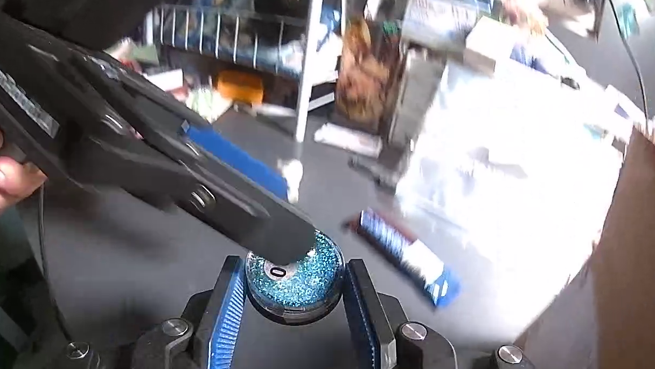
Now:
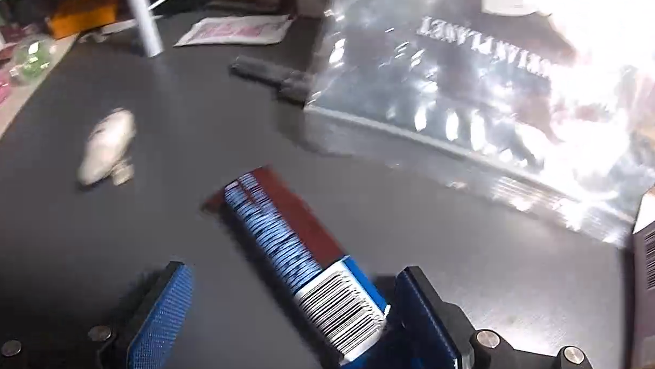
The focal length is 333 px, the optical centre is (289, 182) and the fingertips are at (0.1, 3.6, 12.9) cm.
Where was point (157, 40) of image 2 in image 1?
[304, 131]
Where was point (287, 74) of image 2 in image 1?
[383, 174]
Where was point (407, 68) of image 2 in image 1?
[447, 182]
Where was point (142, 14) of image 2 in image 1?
[302, 112]
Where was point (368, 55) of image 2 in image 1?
[429, 172]
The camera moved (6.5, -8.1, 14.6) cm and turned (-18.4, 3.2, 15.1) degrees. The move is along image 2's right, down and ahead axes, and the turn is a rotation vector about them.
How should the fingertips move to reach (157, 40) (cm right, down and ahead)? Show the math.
Same point in image 1: (304, 131)
Lens distortion: too large to triangulate
Depth by eye ≈ 22.8 cm
Right of the camera ≈ -10.4 cm
Down from the camera ≈ -11.1 cm
Offset = (right, down, depth) - fingertips = (-10.4, -11.1, 22.8) - (0.1, 3.6, 12.9) = (-10.5, -14.7, 9.9) cm
Would the fingertips close on that exact spot? no
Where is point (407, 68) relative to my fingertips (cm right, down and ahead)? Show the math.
Same point in image 1: (447, 182)
Lens distortion: significant, but it mostly cancels in the depth
With the camera's turn undone = (447, 182) rotated by (18.4, -3.2, -15.1) degrees = (415, 32)
Disparity in y = 32 - 68 = -36 px
Pixels from centre = 32 - 182 = -150 px
Depth = (focal length × move down - pixels from centre × move ahead) / disparity = (333 × (-8.1) - (-150) × 14.6) / (-36) = (-2697.3 - (-2190)) / (-36) = -507.3 / (-36) = 14.1 cm
Right of the camera ≈ 5.5 cm
Down from the camera ≈ -5.3 cm
Offset = (right, down, depth) - fingertips = (5.5, -5.3, 14.1) - (0.1, 3.6, 12.9) = (5.4, -8.9, 1.2) cm
Would the fingertips close on that exact spot? no
